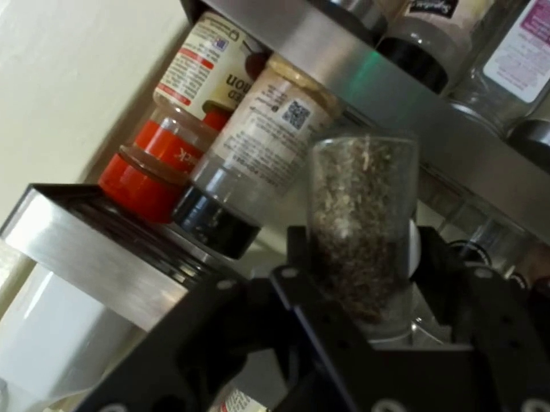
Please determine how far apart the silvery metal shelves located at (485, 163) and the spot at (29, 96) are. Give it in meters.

around 0.238 metres

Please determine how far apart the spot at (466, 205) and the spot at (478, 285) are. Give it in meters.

around 0.134 metres

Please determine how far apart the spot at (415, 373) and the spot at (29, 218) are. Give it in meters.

around 0.159 metres

